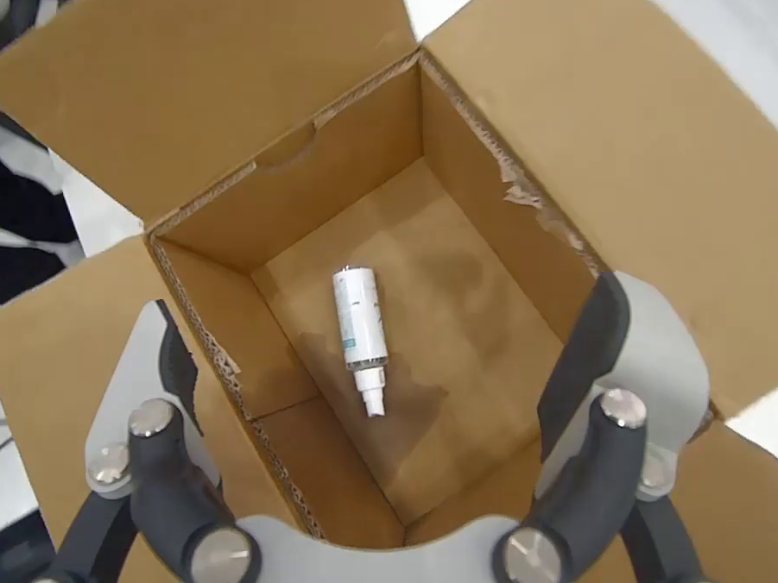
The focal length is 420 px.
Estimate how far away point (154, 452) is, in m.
0.074
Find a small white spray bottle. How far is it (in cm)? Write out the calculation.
Pixel: (357, 323)
Opposite edges: (352, 267), (375, 416)
Apparent size = √((375 − 352)² + (416 − 267)²) = 151 px
Physical size ≈ 13.3 cm
Depth = focal length × physical size ÷ apparent size = 420 × 13.3 ÷ 151 = 37.0 cm
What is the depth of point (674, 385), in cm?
7.6
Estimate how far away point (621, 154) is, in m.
0.244
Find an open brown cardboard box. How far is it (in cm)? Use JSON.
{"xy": [633, 147], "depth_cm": 24.2}
